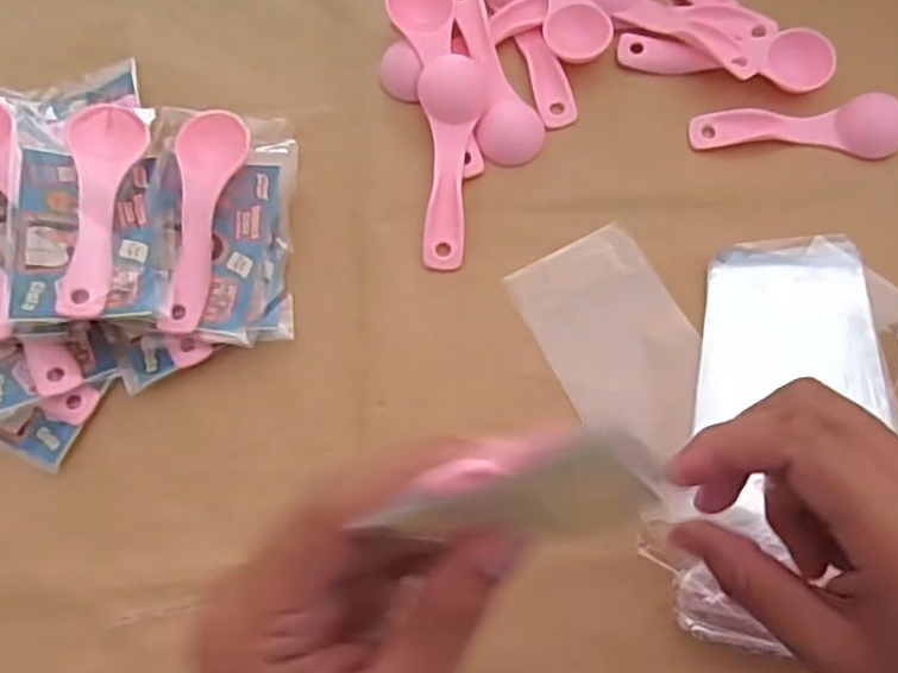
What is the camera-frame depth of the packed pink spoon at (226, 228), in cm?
36.5
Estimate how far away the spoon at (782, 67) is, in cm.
39.3
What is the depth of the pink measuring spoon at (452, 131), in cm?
38.1
